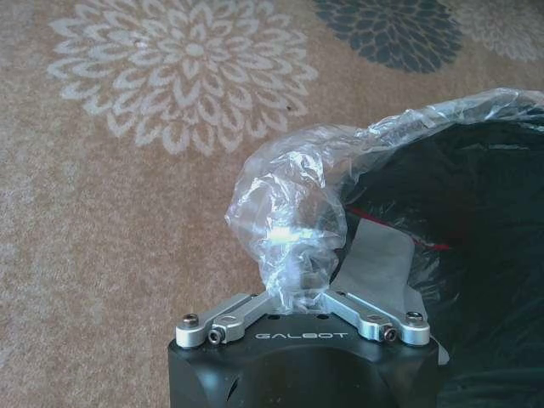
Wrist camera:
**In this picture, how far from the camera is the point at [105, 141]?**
48 cm.

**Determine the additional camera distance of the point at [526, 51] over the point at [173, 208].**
37 cm.

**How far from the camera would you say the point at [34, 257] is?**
40 cm.

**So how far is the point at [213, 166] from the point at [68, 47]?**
31 cm.

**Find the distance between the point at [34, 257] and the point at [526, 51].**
110 cm.

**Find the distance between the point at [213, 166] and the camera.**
50 cm.

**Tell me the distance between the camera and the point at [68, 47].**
53 cm.

